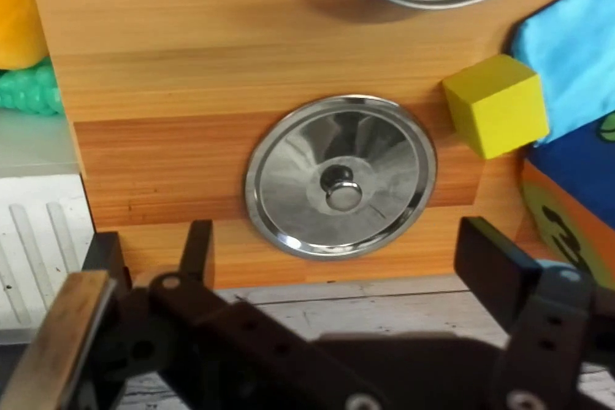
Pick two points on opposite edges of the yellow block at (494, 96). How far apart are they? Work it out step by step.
Real size ≈ 4.0 cm
Edges: (481, 61), (514, 148)
Size in the image = √((514 - 481)² + (148 - 61)²) = 93 px
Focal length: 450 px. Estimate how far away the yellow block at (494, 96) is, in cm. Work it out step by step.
Distance = focal length · real size / size in the image = 450 · 4.0 / 93 = 19.4 cm
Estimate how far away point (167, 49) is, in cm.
18.5
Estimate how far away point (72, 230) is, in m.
0.23
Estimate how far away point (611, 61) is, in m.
0.19
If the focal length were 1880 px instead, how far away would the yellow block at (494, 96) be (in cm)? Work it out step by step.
Distance = focal length · real size / size in the image = 1880 · 4.0 / 93 = 80.9 cm
